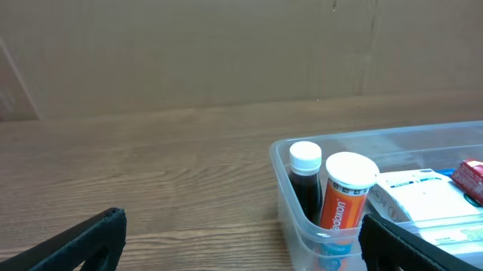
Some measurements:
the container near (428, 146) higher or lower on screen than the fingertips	higher
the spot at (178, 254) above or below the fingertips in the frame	below
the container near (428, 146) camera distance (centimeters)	30
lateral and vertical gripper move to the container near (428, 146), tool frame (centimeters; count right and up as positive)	(23, -7)
